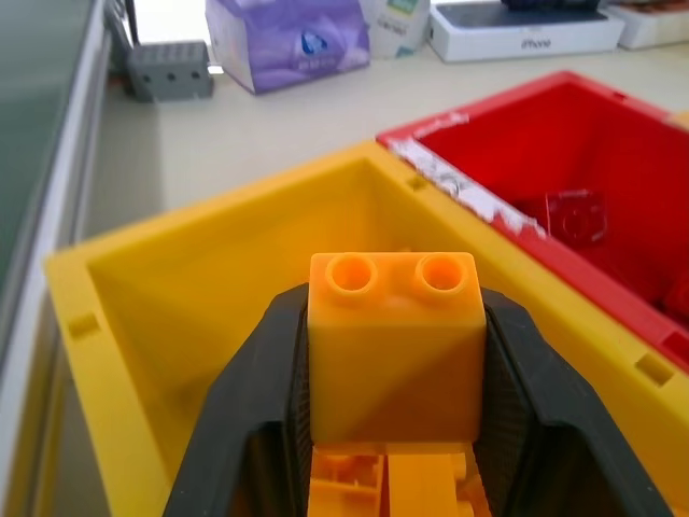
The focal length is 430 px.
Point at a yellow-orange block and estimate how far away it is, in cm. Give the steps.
Position in the image: (398, 318)
Endpoints: (395, 253), (398, 442)
Size in pixels = √((398 − 395)² + (442 − 253)²) = 189 px
Real size ≈ 3.6 cm
Distance = focal length × real size ÷ size in pixels = 430 × 3.6 ÷ 189 = 8.2 cm
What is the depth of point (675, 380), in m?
0.097
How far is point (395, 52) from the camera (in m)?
0.414
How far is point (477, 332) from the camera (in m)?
0.078
